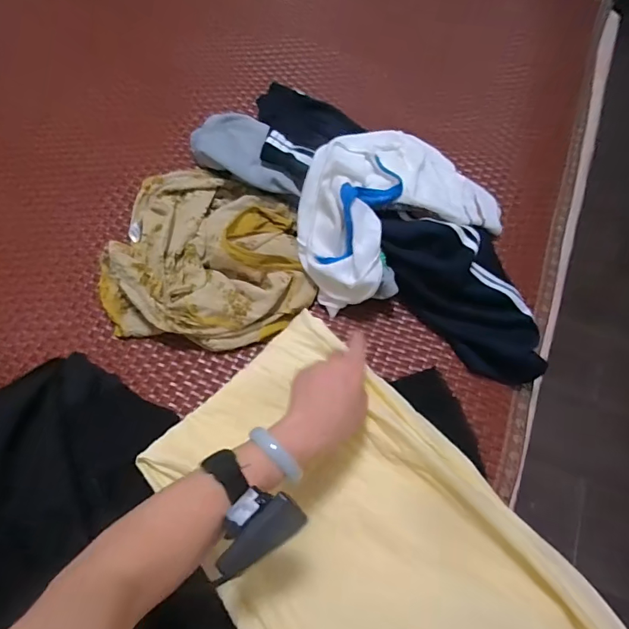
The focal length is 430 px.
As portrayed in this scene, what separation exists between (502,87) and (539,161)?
206mm

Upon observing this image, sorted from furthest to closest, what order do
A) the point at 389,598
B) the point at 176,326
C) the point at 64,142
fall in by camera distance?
the point at 64,142 > the point at 176,326 > the point at 389,598

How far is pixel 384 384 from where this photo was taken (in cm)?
54.2

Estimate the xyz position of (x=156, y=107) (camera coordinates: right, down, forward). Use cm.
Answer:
(-36.7, -47.9, 98.5)

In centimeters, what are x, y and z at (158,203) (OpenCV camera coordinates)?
(-23.4, -16.6, 63.8)

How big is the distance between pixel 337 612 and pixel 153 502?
21.9 centimetres

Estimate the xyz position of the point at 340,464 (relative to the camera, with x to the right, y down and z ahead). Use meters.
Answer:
(0.030, 0.171, 0.484)

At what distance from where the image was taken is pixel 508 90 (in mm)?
844

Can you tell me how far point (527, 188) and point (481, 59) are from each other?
358mm

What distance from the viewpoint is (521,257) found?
66.9 cm

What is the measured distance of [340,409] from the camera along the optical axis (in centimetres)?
42.1

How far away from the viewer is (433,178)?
2.036ft

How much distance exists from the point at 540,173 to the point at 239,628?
0.787 meters

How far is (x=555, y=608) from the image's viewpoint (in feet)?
1.454

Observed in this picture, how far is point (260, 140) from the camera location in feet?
2.064

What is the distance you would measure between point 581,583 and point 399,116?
77.3 centimetres

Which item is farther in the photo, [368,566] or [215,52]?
[215,52]

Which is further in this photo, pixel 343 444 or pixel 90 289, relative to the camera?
pixel 90 289

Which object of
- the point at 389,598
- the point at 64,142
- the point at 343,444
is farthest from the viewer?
the point at 64,142

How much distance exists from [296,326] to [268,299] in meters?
0.053

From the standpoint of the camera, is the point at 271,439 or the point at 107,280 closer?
the point at 271,439

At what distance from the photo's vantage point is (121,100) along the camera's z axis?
96.3 centimetres

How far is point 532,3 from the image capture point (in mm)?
897
